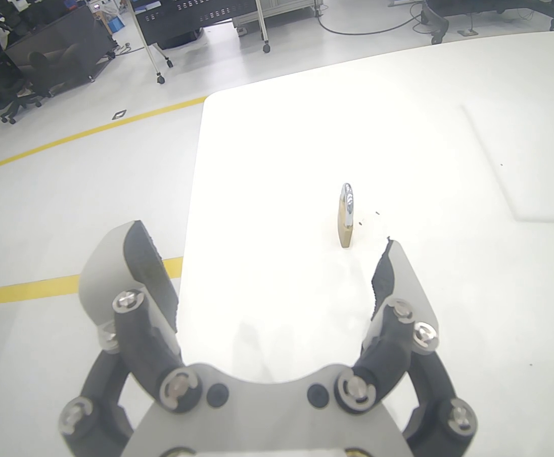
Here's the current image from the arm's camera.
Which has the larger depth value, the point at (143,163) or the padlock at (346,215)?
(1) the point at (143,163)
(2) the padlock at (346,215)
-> 1
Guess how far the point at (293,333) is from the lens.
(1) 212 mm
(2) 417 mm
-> 1
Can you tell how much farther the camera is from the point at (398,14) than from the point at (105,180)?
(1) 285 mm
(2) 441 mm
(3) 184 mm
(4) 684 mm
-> 4
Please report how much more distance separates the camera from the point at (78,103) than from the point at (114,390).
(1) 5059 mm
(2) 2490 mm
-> 2
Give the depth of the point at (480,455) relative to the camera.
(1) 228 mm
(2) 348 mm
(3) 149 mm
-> 3
